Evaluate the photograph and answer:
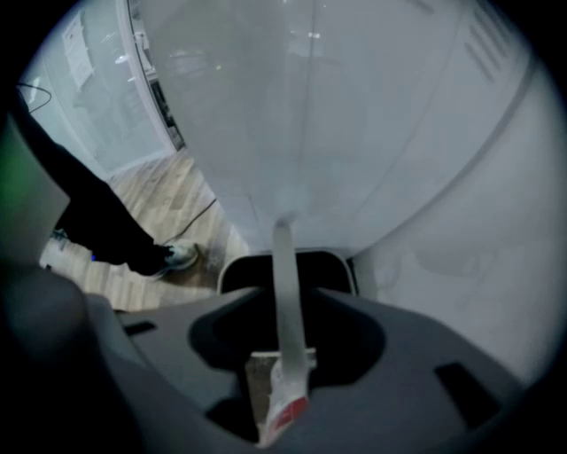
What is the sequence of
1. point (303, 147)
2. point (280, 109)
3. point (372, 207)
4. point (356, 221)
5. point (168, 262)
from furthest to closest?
point (168, 262)
point (356, 221)
point (372, 207)
point (303, 147)
point (280, 109)

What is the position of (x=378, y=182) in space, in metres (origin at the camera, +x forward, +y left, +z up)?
(0.108, -0.089, 0.041)

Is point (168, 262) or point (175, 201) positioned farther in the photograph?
point (175, 201)

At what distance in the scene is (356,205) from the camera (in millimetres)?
141

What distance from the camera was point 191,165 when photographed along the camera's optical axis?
30.22 inches

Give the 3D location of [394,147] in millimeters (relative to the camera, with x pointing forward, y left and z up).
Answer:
(75, -83, 58)

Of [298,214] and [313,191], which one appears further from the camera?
[298,214]

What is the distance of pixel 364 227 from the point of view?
187 mm

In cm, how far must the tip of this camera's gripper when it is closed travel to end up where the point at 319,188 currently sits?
9.7

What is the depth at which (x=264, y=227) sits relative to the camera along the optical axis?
0.185 m

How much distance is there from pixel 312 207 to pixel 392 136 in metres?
0.098

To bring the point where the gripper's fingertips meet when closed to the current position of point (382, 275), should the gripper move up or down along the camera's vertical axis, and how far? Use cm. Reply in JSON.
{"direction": "down", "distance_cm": 5.6}

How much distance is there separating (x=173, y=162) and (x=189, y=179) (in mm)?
372

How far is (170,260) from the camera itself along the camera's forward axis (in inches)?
15.88

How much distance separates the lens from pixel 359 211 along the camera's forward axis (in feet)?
0.497

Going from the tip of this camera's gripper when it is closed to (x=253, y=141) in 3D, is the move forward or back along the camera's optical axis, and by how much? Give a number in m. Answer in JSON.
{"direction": "back", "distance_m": 0.026}

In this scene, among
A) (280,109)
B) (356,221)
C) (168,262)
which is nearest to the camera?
(280,109)

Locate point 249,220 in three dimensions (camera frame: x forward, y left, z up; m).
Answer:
(0.168, 0.045, 0.006)

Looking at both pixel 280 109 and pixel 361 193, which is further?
pixel 361 193

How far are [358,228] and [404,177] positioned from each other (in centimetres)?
10.5

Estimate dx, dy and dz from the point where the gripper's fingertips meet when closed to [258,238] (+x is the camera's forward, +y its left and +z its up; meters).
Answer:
(0.110, 0.037, 0.031)

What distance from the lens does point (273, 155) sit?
3.57 inches

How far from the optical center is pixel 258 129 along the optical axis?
0.073 m

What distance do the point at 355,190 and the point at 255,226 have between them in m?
0.131

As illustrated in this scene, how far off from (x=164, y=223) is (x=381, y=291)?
889 millimetres

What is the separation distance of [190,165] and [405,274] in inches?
45.62

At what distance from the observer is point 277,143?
3.23 inches
